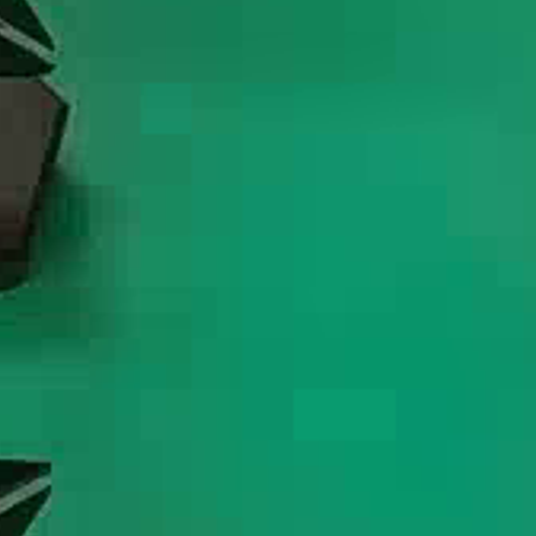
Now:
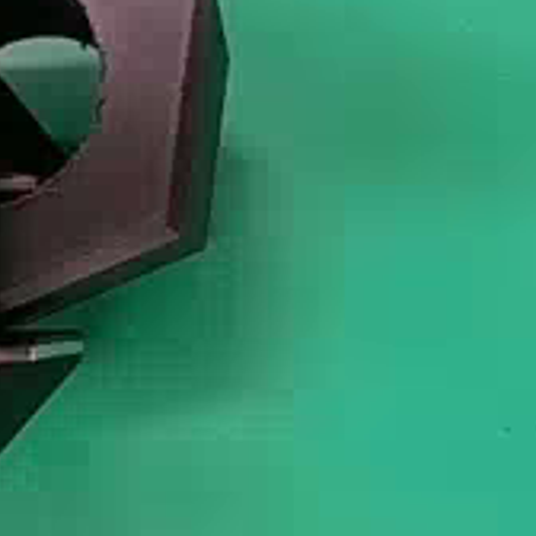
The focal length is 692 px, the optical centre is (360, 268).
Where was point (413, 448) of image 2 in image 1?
[169, 350]
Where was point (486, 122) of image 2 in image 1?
[250, 90]
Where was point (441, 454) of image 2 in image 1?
[193, 355]
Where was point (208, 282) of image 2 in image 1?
out of view
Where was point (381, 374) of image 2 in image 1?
[145, 294]
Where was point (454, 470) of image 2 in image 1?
[203, 367]
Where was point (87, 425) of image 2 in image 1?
out of view
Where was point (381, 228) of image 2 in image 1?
[150, 178]
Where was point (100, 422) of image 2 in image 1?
out of view
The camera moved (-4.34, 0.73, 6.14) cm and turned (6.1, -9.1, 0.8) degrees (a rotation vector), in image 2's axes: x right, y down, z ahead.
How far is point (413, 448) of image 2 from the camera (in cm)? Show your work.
Match in image 1: (169, 350)
Lens distortion: small
Without the rotation = (169, 350) rotated by (-6.1, 9.1, -0.8) degrees = (283, 424)
Parallax in x = 283 − 413 = -130 px
Pixels from centre = 283 − 360 = -77 px
Depth = (focal length × move right − pixels from centre × move ahead) ÷ parallax = (692 × (-4.34) − (-77) × 6.14) ÷ (-130) = (-3003.28 − (-472.78)) ÷ (-130) = -2530.5 ÷ (-130) = 19.5 cm
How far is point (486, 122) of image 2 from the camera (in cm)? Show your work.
Match in image 1: (250, 90)
Lens distortion: small
Without the rotation = (250, 90) rotated by (-6.1, 9.1, -0.8) degrees = (360, 169)
Parallax in x = 360 − 486 = -126 px
Pixels from centre = 360 − 360 = 0 px
Depth = (focal length × move right − pixels from centre × move ahead) ÷ parallax = (692 × (-4.34) − 0 × 6.14) ÷ (-126) = (-3003.28 − 0) ÷ (-126) = -3003.28 ÷ (-126) = 23.8 cm
